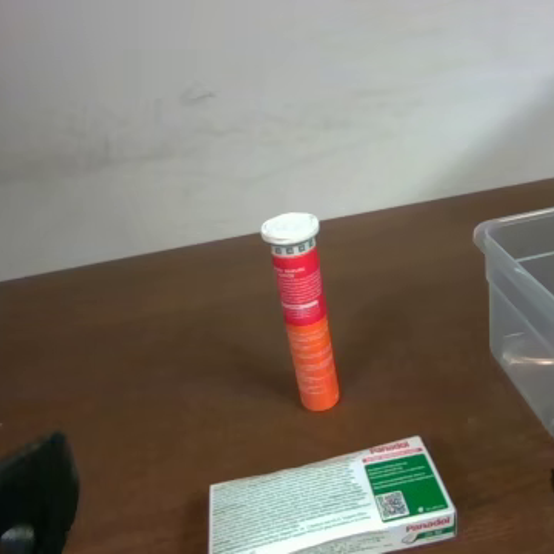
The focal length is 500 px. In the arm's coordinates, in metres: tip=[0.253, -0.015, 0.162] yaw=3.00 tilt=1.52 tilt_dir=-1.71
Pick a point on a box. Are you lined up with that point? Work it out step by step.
Box: at (336, 496)
Where the gripper would land, going straight down: below the image
Gap right in the image ≈ -0.010 m
Gap up in the image ≈ 0.102 m
Image right, in the arm's axes = (cos(yaw), sin(yaw)) = (cos(3.00), sin(3.00)) = (-0.990, 0.141)
Image up, in the arm's axes = (-sin(yaw), cos(yaw)) = (-0.141, -0.990)
Move = gap right * image right + gap up * image up = -0.010 * (-0.990, 0.141) + 0.102 * (-0.141, -0.990) = (-0.004, -0.102) m
Target = tip + move = (0.253, -0.015) + (-0.004, -0.102) = (0.249, -0.117) m
Length of the move = sqrt((-0.004)^2 + (-0.102)^2) = 0.102 m
Lined up (within 0.02 m)? 0.102 >= 0.02, so no
